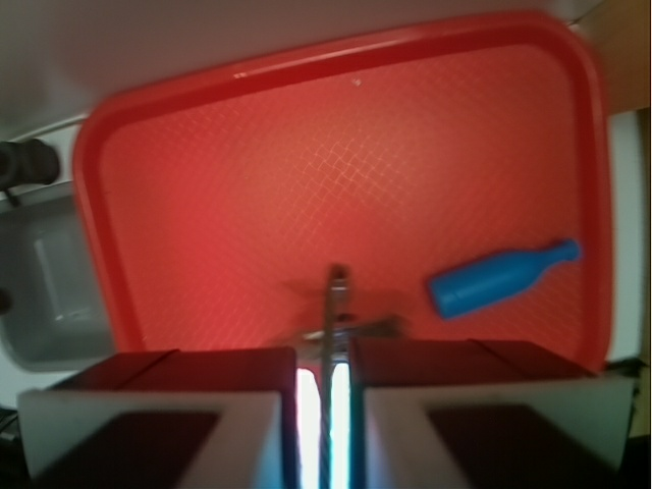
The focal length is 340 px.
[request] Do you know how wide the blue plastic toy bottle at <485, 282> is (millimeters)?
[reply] 32 millimeters
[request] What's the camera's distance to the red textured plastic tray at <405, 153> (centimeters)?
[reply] 25 centimeters, roughly.
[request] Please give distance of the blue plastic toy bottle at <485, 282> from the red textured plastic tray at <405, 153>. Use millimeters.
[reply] I'd say 112 millimeters.
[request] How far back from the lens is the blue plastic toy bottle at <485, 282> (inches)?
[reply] Maybe 9 inches.
